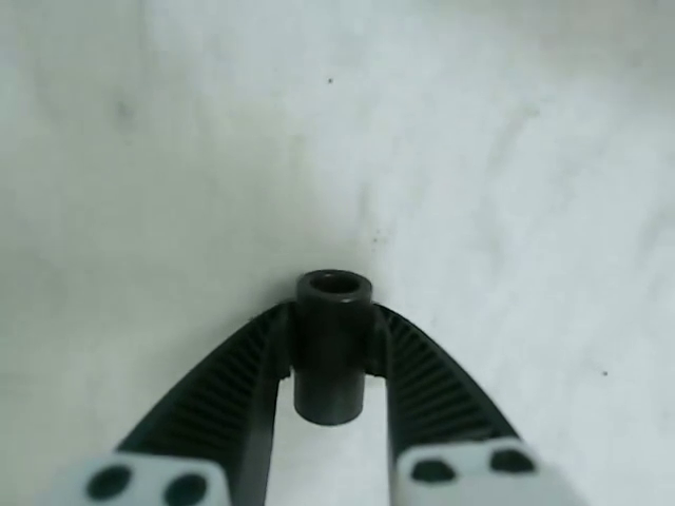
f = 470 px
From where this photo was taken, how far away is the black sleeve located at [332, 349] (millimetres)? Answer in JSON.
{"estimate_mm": 119}
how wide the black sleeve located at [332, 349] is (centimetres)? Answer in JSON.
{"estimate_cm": 2.1}
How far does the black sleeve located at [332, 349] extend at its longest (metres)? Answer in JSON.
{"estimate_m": 0.040}
